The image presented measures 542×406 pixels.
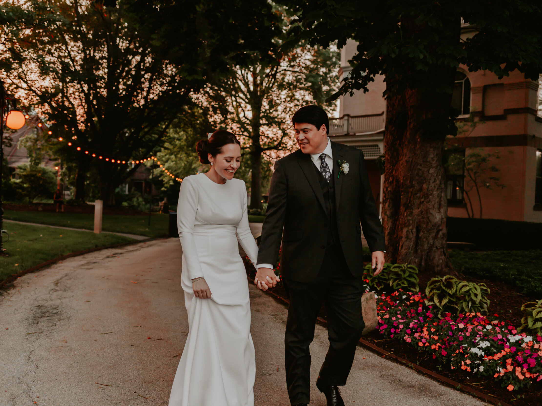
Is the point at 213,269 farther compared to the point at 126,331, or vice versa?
the point at 126,331

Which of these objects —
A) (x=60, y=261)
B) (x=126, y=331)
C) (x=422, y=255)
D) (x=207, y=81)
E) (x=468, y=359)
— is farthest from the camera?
(x=207, y=81)

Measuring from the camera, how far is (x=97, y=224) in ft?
53.4

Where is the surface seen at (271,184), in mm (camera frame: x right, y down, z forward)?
(7, -141, 3242)

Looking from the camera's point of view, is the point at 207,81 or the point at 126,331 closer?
the point at 126,331

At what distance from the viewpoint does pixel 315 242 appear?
10.4ft

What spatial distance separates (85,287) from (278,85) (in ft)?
78.7

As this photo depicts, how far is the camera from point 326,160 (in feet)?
10.9

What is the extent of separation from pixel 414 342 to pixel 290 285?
2088 millimetres

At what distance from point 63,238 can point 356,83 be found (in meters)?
10.6

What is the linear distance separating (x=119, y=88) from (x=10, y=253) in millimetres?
16263

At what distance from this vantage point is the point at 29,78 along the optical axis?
2272 cm

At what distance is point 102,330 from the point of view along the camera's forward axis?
5.30 m

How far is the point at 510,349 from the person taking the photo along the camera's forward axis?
3.97m

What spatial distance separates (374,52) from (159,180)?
50892mm

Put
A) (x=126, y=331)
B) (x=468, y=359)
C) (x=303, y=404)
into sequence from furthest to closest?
(x=126, y=331) > (x=468, y=359) > (x=303, y=404)

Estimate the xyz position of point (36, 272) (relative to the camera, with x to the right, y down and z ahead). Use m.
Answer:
(-4.84, 1.44, 8.94)

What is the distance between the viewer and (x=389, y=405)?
11.3ft

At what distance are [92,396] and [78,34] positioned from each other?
22837 mm

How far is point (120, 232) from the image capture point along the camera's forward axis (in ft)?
58.6

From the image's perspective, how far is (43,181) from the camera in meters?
31.1

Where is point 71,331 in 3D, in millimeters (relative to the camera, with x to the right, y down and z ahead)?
(-2408, 1550, 5205)

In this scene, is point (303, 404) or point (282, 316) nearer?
point (303, 404)
